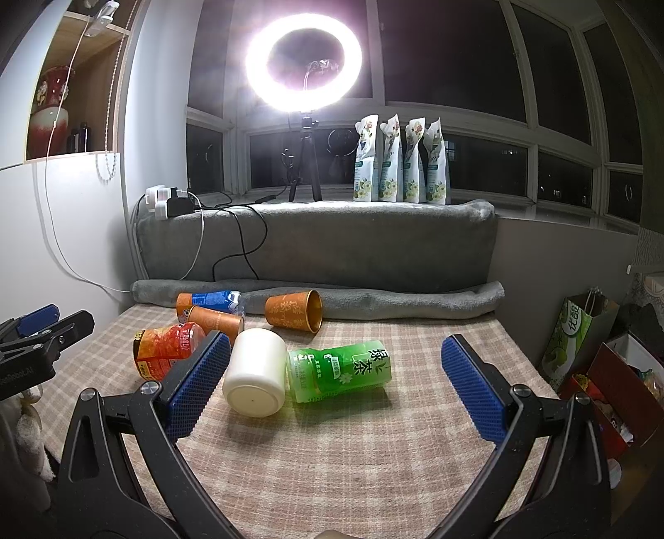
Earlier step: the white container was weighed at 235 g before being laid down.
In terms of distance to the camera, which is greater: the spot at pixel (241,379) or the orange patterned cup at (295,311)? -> The orange patterned cup at (295,311), I'd say.
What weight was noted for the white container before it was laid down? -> 235 g
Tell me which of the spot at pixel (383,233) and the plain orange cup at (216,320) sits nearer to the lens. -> Closer: the plain orange cup at (216,320)
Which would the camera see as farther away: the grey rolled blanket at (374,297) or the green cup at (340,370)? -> My answer is the grey rolled blanket.
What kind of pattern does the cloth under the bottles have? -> It has a checked plaid pattern.
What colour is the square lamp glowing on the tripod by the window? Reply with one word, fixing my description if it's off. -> Round
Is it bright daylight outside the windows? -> No, it looks dark outside the windows.
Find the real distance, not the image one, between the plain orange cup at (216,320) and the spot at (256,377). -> Close to 15.9 cm.
